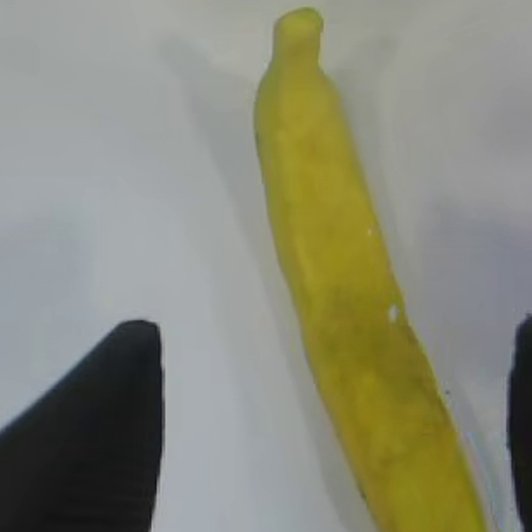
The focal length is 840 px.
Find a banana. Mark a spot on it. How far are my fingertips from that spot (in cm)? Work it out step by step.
Where the fingertips would meet: pixel (336, 378), depth: about 12.0 cm
Banana: pixel (372, 369), depth: about 28.8 cm
Forward = object depth - fingertip depth = 28.8 - 12.0 = 16.8 cm
Right of the fingertips: about 1.6 cm
Down from the fingertips: about 4.1 cm
Total distance = sqrt(forward^2 + right^2 + down^2) = sqrt(16.8^2 + 1.6^2 + 4.1^2) = 17.4 cm
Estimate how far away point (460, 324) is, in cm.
33.3
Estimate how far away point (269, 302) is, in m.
0.330
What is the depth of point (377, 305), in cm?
29.8
